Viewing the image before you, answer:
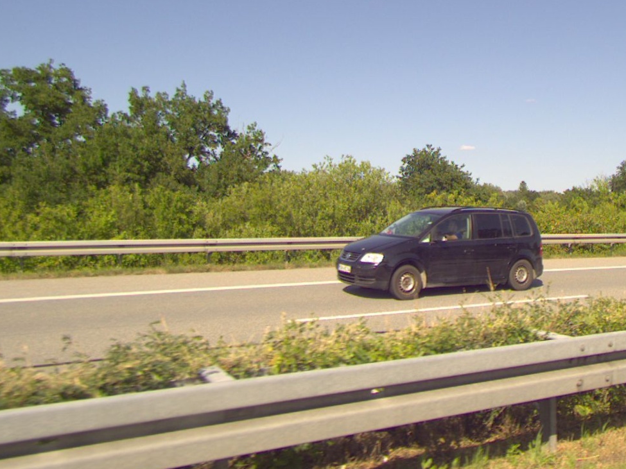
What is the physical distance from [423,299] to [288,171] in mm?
12646

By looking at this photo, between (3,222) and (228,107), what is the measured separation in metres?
34.3

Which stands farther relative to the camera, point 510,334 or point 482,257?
point 482,257

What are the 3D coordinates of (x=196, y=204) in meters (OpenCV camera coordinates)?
(-3.53, -0.92, 20.53)

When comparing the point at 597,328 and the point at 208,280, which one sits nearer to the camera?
the point at 597,328

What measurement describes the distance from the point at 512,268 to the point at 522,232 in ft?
2.39

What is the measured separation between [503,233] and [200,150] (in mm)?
39524

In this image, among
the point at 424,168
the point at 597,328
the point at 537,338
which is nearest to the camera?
the point at 537,338

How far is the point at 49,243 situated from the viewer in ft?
49.5

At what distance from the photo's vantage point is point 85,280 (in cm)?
1335

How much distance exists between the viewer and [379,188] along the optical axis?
77.2ft

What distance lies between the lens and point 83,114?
48.4 meters

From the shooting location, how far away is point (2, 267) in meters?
14.6

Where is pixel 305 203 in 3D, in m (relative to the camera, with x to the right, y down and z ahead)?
(-0.21, -1.00, 21.55)

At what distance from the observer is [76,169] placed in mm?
48783

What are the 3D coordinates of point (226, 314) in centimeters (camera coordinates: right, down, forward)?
(-124, 113, 977)

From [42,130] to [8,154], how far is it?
12.2ft

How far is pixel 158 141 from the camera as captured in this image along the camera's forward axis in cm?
4793

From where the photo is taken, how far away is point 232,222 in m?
20.5

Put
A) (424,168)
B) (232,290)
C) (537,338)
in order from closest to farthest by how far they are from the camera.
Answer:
(537,338) < (232,290) < (424,168)

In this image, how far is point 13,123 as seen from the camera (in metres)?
54.8

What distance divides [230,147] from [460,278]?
3843cm

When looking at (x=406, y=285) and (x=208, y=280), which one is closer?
(x=406, y=285)
